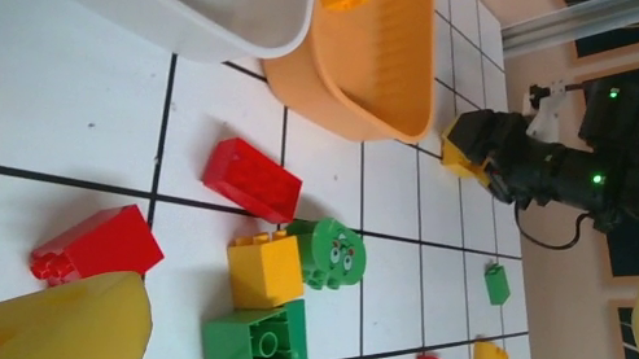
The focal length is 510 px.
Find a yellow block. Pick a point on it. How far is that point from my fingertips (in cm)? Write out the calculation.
Where the fingertips would meet: at (391, 298), depth ≈ 9.4 cm
Yellow block: at (263, 263), depth ≈ 30.8 cm
Forward = object depth - fingertip depth = 30.8 - 9.4 = 21.4 cm
Right of the fingertips ≈ -7.4 cm
Down from the fingertips ≈ 5.7 cm
Straight-line distance = √(forward² + right² + down²) = √(21.4² + (-7.4)² + 5.7²) = 23.3 cm
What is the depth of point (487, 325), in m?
0.612
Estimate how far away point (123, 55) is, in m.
0.293
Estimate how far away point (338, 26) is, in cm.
47.4
